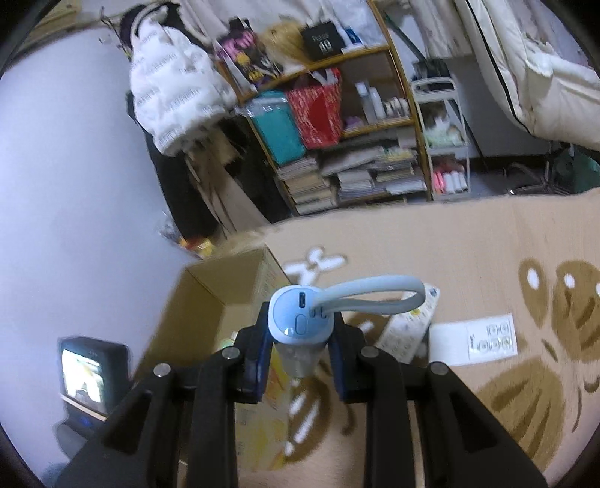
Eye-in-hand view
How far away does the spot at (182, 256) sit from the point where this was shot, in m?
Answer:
Estimated at 1.190 meters.
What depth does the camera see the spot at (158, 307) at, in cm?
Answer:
Somewhere near 104.3 centimeters.
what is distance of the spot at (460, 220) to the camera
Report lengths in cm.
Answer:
Close to 31.2 centimeters.
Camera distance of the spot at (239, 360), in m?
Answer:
Approximately 0.076 meters.
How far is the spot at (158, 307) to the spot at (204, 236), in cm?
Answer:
Somewhere around 47.0 centimeters.
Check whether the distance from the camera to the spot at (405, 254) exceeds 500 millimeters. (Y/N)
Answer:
N
